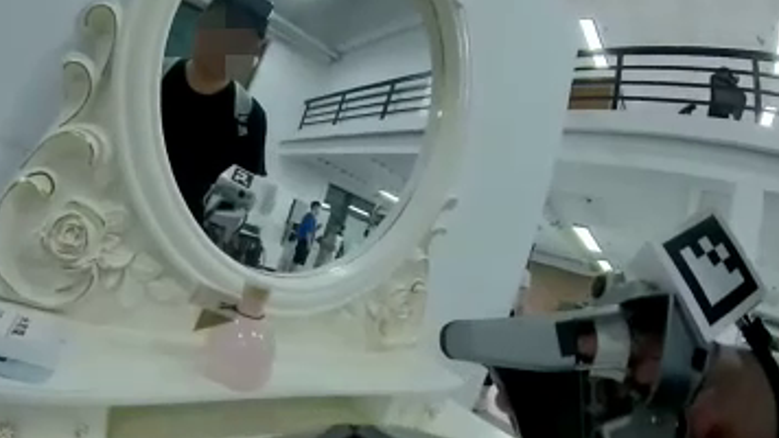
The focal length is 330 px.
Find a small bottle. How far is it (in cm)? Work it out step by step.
Position in the image: (235, 358)
Edge pixels: (206, 339), (274, 339)
Apparent span = 274 - 206 = 68 px
Physical span ≈ 7.0 cm
Depth = focal length · physical span / apparent span = 330 · 7.0 / 68 = 34.0 cm
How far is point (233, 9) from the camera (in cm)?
33.3
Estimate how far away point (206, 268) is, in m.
0.364
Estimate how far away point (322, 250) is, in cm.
51.2
